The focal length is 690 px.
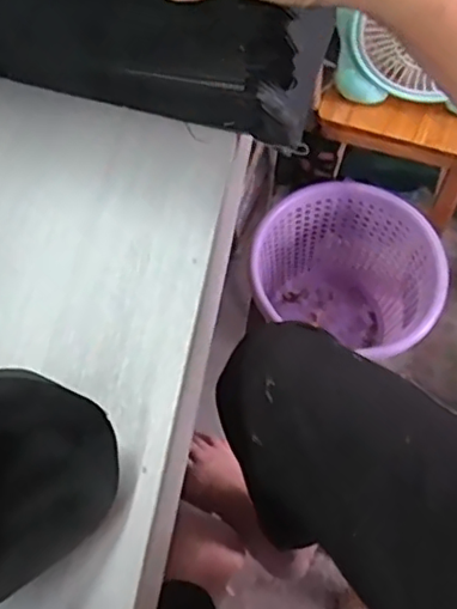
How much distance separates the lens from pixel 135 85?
0.530m

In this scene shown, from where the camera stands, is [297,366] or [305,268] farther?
[305,268]

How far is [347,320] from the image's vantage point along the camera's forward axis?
1.257 metres

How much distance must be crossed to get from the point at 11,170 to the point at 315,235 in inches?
26.91

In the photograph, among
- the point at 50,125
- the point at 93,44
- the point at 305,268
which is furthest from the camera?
the point at 305,268

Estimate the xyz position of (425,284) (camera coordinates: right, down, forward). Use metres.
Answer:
(0.288, -0.031, 1.040)

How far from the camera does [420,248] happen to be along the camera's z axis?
105.7 centimetres

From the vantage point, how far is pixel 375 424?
1.762 ft

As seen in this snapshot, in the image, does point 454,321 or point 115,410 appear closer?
point 115,410

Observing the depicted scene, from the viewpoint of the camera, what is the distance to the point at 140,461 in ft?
1.434

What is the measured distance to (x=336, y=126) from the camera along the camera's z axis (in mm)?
933

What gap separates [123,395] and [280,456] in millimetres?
170

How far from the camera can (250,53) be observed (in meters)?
0.480

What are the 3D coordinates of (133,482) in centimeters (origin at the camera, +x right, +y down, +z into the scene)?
(-5.9, 10.9, 43.0)

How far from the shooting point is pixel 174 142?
21.21 inches

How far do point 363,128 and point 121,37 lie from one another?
509 mm

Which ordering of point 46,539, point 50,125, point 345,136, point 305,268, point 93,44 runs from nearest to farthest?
1. point 46,539
2. point 93,44
3. point 50,125
4. point 345,136
5. point 305,268

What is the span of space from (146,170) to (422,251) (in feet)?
2.072

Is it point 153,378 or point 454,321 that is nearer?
point 153,378

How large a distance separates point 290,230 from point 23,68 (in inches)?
24.62

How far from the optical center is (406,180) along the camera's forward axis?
1314 millimetres

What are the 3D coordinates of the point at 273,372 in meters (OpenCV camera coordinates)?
(0.036, 0.054, 0.565)

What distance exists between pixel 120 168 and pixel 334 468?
0.926 ft
